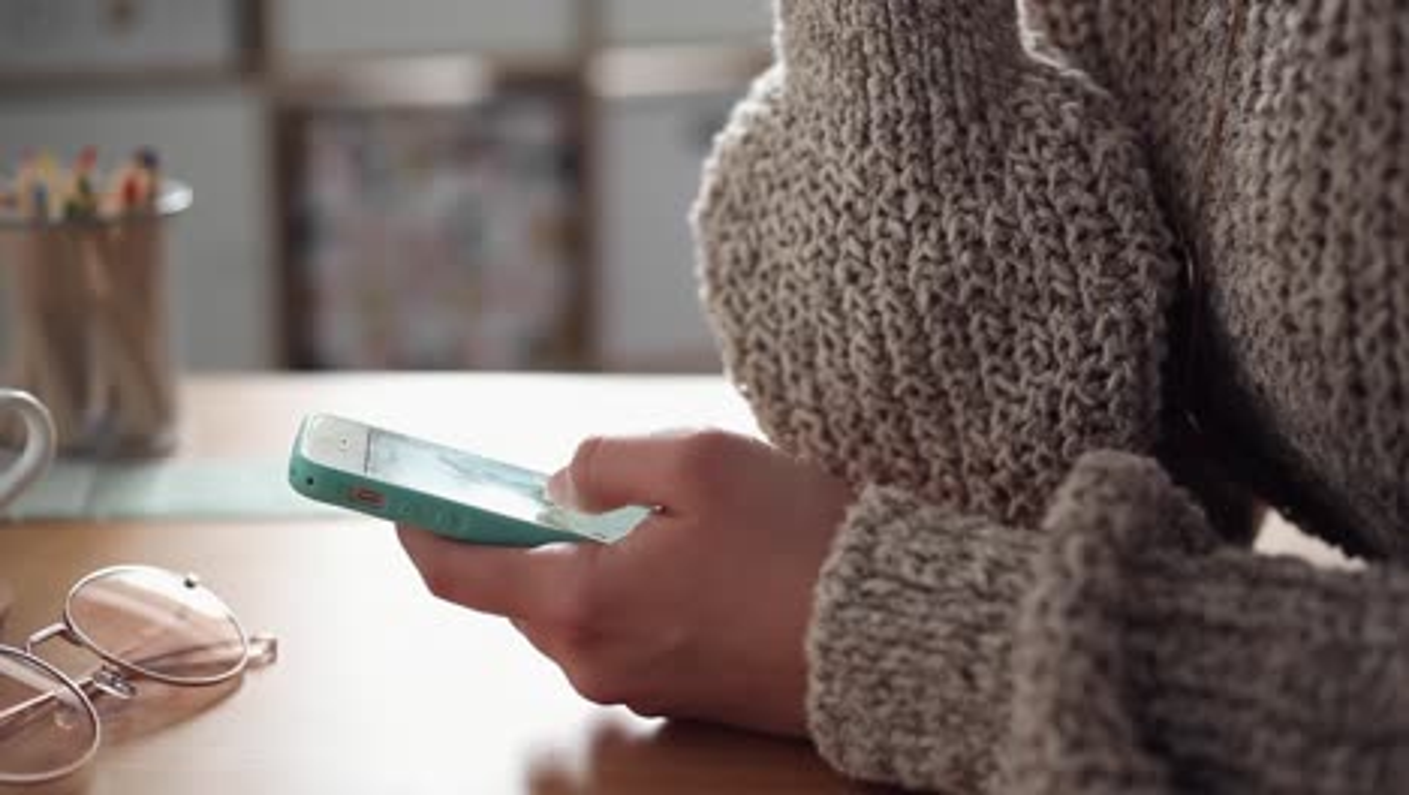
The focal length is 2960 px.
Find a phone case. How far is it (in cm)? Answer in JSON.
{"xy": [416, 507], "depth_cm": 84.2}
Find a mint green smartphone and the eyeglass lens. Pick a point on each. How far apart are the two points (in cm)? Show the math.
Mint green smartphone: at (438, 489), depth ≈ 85.1 cm
Eyeglass lens: at (158, 624), depth ≈ 88.4 cm
Offset in the image plane ≈ 9.6 cm
Depth offset = 88.4 − 85.1 = 3.3 cm
Distance = √(offset in the image plane² + depth offset²) = √(9.6² + 3.3²) = 10.2 cm
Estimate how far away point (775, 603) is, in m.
0.810
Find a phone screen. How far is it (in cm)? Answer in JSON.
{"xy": [483, 486], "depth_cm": 86.9}
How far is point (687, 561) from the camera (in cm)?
81.9
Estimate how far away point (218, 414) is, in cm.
117.9
